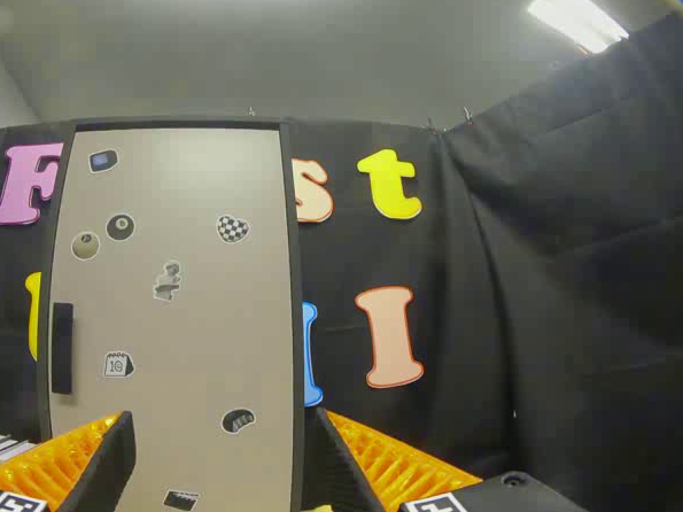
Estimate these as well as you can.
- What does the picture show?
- A pale, dark-framed door-like panel dotted with small stickers stands in front of a black curtain with colourful letters on it, with two orange gripper fingers at the bottom.
- Need depth of the point at pixel <176, 335> from the camera.
- around 45.2 cm
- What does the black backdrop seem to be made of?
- It seems to be made of fabric.
